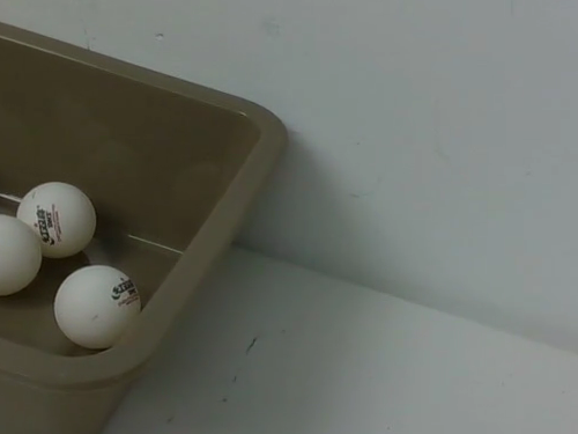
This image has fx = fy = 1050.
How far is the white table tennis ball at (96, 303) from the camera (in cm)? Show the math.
Actual size ~ 3.9 cm
Endpoints: (69, 337), (122, 273)
Apparent size = sqrt((122 - 69)**2 + (337 - 273)**2) = 83 px
Distance from the camera = focal length * actual size / apparent size = 1050 * 3.9 / 83 = 49.3 cm
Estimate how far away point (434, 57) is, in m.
0.510
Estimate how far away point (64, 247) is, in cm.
54.2
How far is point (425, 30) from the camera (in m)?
0.503
